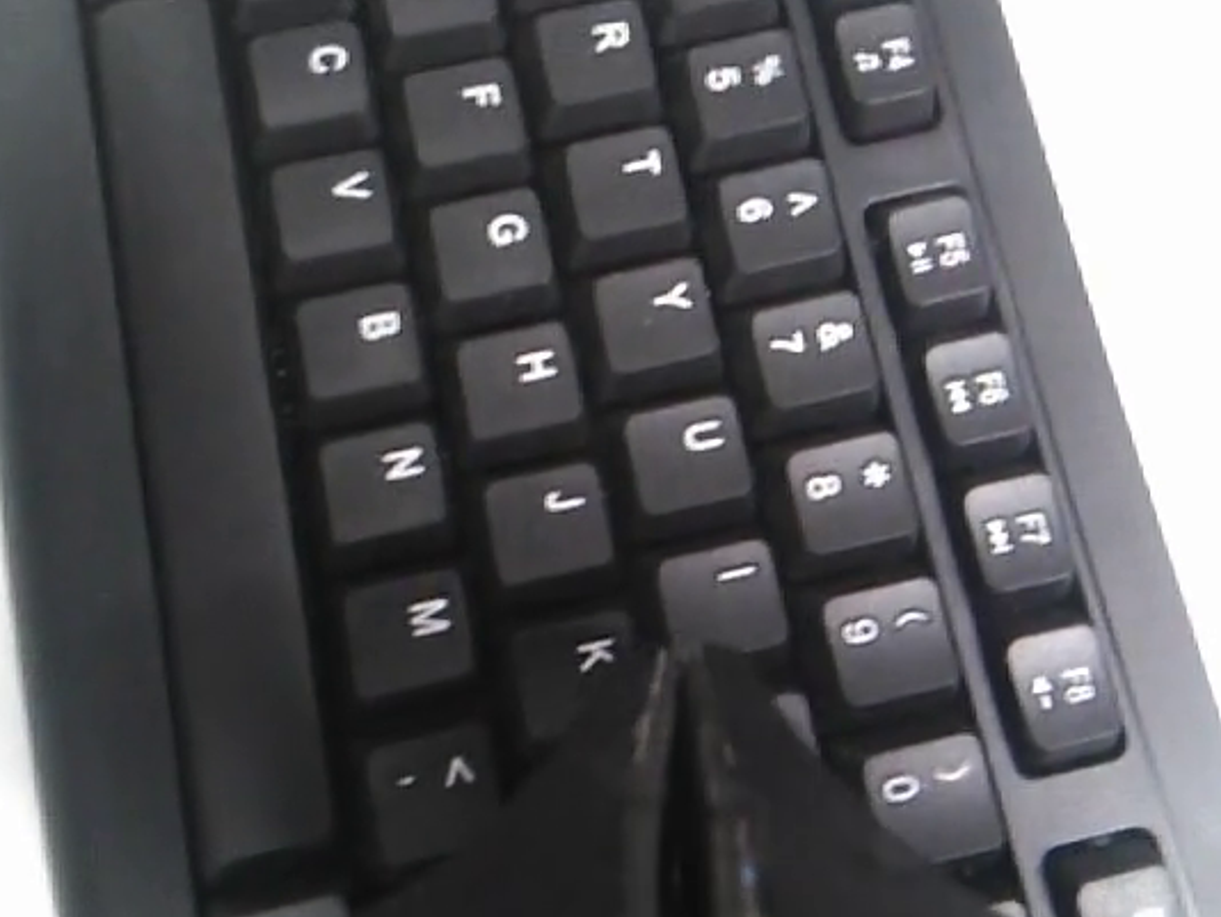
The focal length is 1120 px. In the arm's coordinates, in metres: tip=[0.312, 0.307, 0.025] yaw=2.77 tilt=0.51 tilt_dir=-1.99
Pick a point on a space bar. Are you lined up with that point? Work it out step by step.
Space bar: pixel (248, 716)
Where the gripper would land: (673, 771)
Gap right in the picture ≈ -0.051 m
Gap up in the picture ≈ 0.006 m
Picture right, in the arm's axes = (cos(yaw), sin(yaw)) = (cos(2.77), sin(2.77)) = (-0.932, 0.363)
Picture up, in the arm's axes = (-sin(yaw), cos(yaw)) = (-0.363, -0.932)
Move = gap right * picture right + gap up * picture up = -0.051 * (-0.932, 0.363) + 0.006 * (-0.363, -0.932) = (0.045, -0.024) m
Goal = tip + move = (0.312, 0.307) + (0.045, -0.024) = (0.357, 0.283) m
Length of the move = sqrt(0.045^2 + (-0.024)^2) = 0.051 m
Lined up (within 0.02 m)? 0.051 >= 0.02, so no
